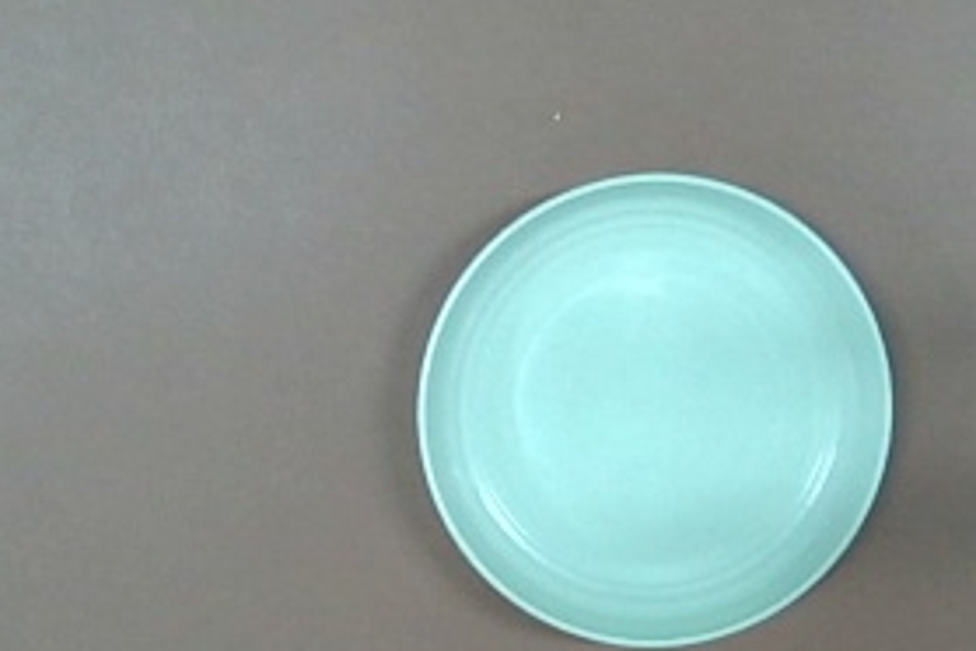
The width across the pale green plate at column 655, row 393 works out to 0.179 m.
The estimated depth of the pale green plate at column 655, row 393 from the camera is 0.533 m.
